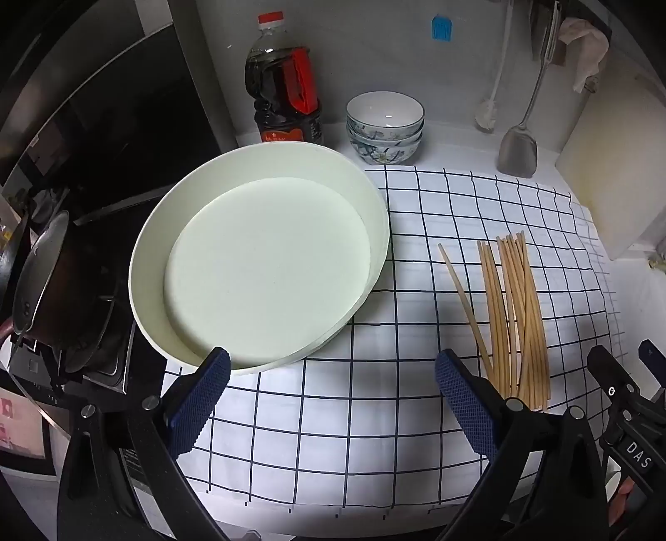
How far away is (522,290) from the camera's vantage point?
26.4 centimetres

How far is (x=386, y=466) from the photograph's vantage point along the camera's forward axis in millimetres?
191

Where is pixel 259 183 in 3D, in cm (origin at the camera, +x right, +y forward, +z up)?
(-10.6, 33.8, 13.6)

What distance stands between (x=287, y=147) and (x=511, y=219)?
0.35 m

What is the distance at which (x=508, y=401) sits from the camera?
0.06 meters

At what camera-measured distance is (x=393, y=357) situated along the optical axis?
245 millimetres

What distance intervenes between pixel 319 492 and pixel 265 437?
78 mm

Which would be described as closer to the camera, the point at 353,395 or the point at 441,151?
the point at 353,395

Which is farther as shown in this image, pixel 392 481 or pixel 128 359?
pixel 128 359

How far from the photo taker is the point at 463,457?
0.609ft

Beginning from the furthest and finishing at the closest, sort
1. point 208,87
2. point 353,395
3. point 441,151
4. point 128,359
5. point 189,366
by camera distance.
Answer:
point 441,151 > point 208,87 > point 128,359 > point 353,395 > point 189,366

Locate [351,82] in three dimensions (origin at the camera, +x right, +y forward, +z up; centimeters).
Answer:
(3.0, 32.8, 32.1)

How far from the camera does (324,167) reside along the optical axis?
30.2 cm

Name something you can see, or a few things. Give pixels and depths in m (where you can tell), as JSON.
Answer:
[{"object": "sauce bottle", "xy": [283, 83], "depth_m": 0.252}, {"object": "checked cloth", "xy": [416, 258], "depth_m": 0.296}, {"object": "chopsticks", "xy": [512, 316], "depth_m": 0.251}, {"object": "dark pot", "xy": [45, 283]}, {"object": "round white tray", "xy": [158, 233], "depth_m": 0.271}, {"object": "stacked bowls", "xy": [385, 125], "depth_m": 0.309}]

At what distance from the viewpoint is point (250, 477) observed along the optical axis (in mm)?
187

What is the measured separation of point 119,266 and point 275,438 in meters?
0.31

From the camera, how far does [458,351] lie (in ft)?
0.80

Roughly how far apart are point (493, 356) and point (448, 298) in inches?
3.39
